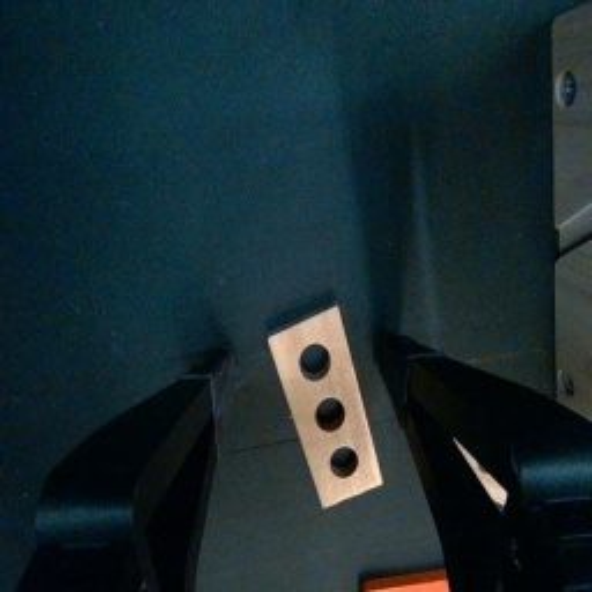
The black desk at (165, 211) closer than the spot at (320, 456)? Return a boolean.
True
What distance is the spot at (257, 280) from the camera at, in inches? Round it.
Roughly 5 inches.
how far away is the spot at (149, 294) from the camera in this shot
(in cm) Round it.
Its depth is about 14 centimetres.
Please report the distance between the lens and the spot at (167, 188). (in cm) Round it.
It's roughly 13 centimetres from the lens.
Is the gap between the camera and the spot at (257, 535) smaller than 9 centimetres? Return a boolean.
False
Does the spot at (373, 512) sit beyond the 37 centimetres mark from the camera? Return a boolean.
False
